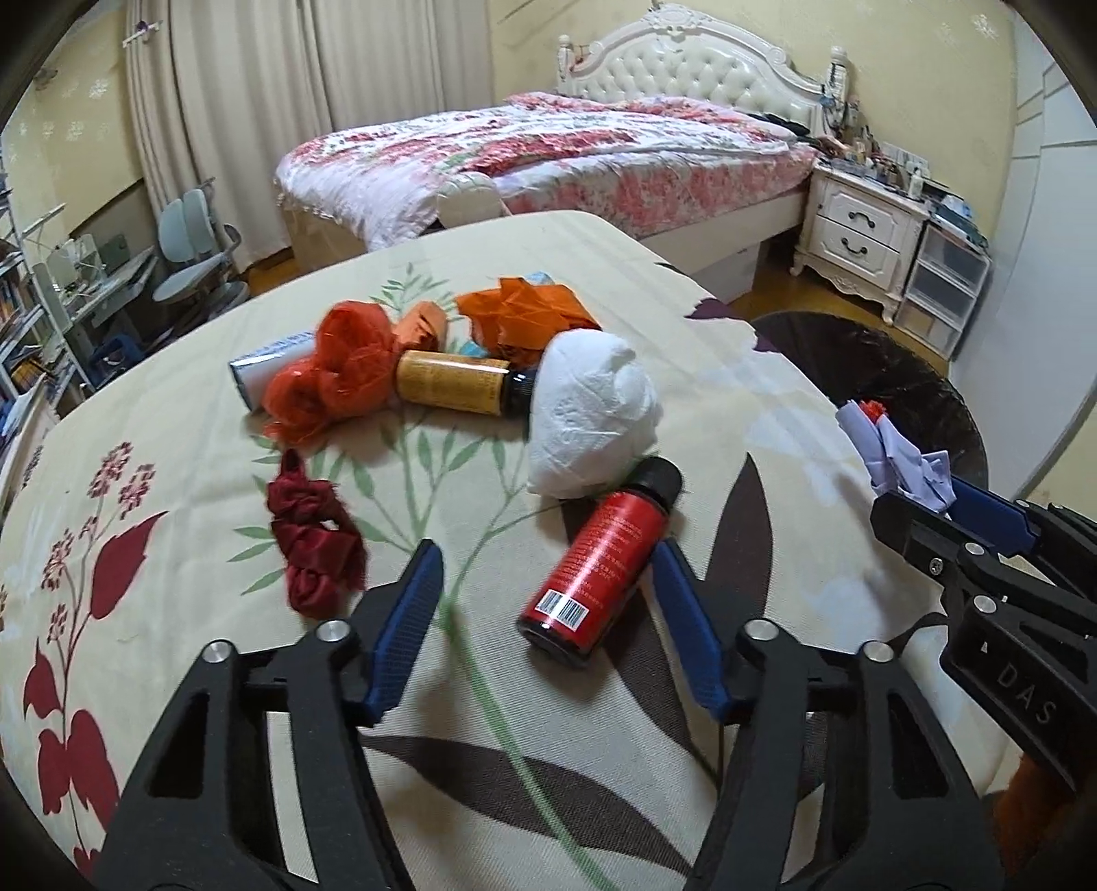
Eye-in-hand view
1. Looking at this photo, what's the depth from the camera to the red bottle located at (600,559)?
113 millimetres
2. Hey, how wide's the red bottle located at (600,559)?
22 millimetres
